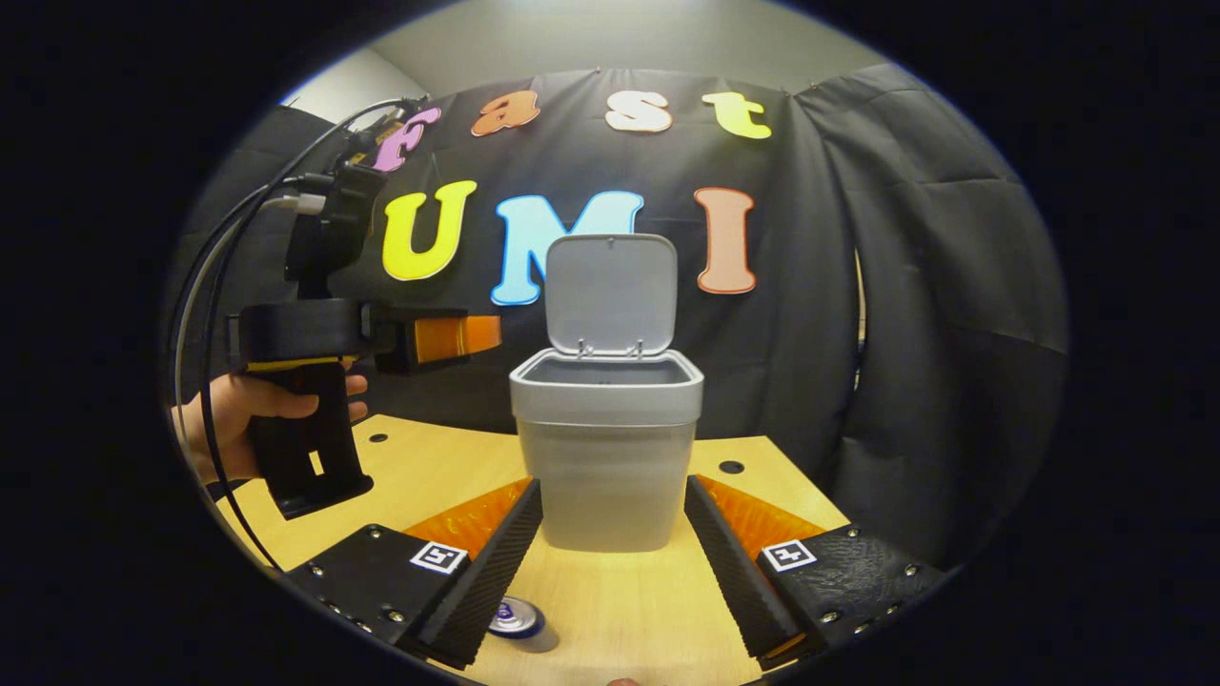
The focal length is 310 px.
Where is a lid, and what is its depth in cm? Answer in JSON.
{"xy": [610, 291], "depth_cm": 43.1}
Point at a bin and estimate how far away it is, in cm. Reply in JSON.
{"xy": [607, 457], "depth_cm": 28.1}
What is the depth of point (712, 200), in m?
0.64
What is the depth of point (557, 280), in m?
0.42
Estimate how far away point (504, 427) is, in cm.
73.5
